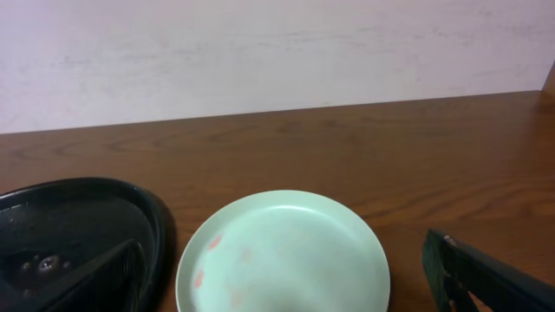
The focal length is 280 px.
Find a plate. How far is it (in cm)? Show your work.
Location: (284, 254)
Endpoints: (184, 251), (383, 251)
Size in the image = 383 − 184 = 199 px
Actual size ≈ 18.8 cm
Distance from the camera = focal length × actual size ÷ size in the image = 280 × 18.8 ÷ 199 = 26.5 cm
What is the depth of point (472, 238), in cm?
29.1
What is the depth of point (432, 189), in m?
0.362
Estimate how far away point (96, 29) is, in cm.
51.8
